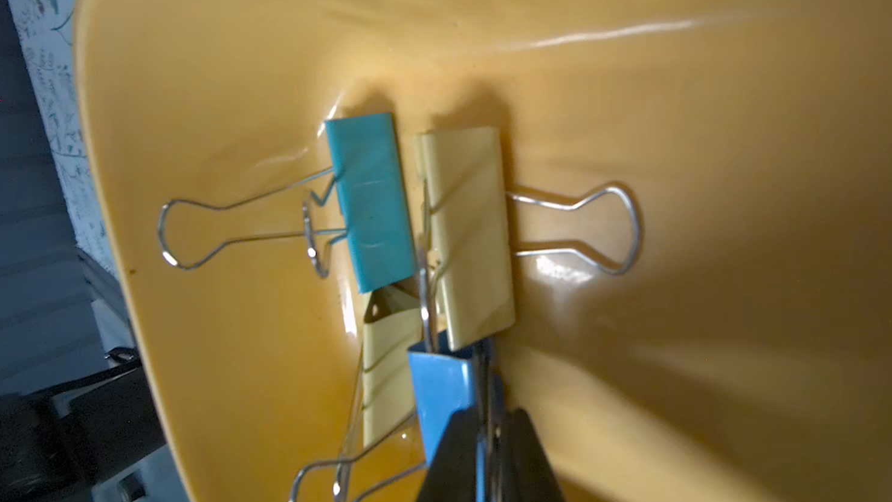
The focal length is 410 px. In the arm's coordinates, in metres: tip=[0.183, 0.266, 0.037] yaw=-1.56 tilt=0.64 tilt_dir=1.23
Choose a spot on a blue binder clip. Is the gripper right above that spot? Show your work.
Blue binder clip: at (442, 383)
Where the gripper would land: (545, 373)
Gap right in the image ≈ -0.017 m
Gap up in the image ≈ 0.003 m
Image right, in the arm's axes = (cos(yaw), sin(yaw)) = (cos(-1.56), sin(-1.56)) = (0.011, -1.000)
Image up, in the arm's axes = (-sin(yaw), cos(yaw)) = (1.000, 0.011)
Move = gap right * image right + gap up * image up = -0.017 * (0.011, -1.000) + 0.003 * (1.000, 0.011) = (0.003, 0.017) m
New position = tip + move = (0.183, 0.266) + (0.003, 0.017) = (0.186, 0.283) m
Distance to move = sqrt(0.003^2 + 0.017^2) = 0.017 m
Lined up (within 0.02 m)? 0.017 < 0.02, so yes
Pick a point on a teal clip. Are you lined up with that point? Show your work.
Teal clip: at (371, 201)
Where the gripper would land: (545, 373)
Gap right in the image ≈ -0.052 m
Gap up in the image ≈ 0.042 m
Image right, in the arm's axes = (cos(yaw), sin(yaw)) = (cos(-1.56), sin(-1.56)) = (0.011, -1.000)
Image up, in the arm's axes = (-sin(yaw), cos(yaw)) = (1.000, 0.011)
Move = gap right * image right + gap up * image up = -0.052 * (0.011, -1.000) + 0.042 * (1.000, 0.011) = (0.041, 0.052) m
New position = tip + move = (0.183, 0.266) + (0.041, 0.052) = (0.224, 0.318) m
Distance to move = sqrt(0.041^2 + 0.052^2) = 0.066 m
Lined up (within 0.02 m)? 0.066 >= 0.02, so no
